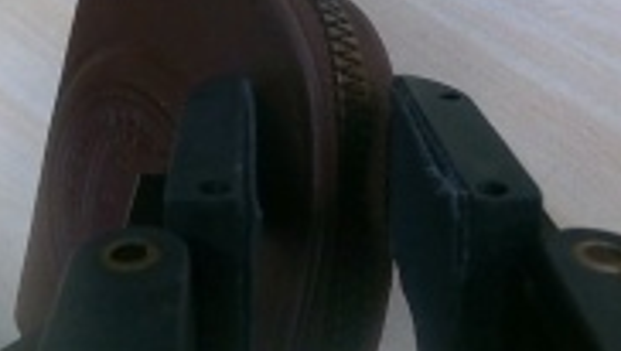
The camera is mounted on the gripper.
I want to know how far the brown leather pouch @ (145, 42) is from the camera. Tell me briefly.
Looks like 5.8 inches.
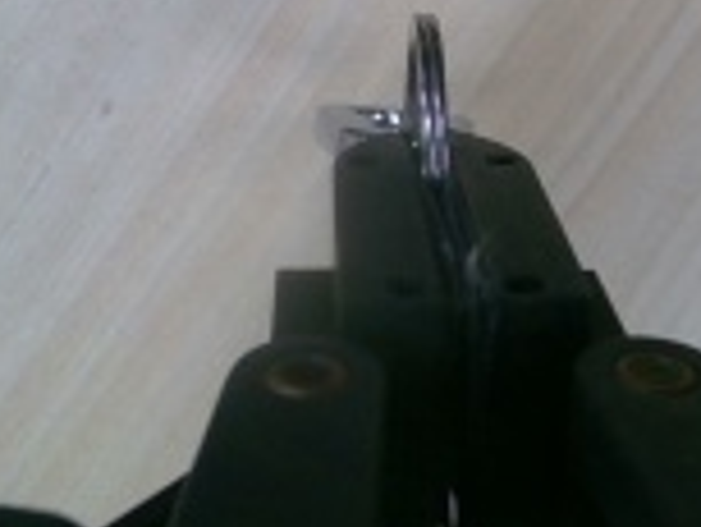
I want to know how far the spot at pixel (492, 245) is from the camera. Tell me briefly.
Looks like 3.6 inches.
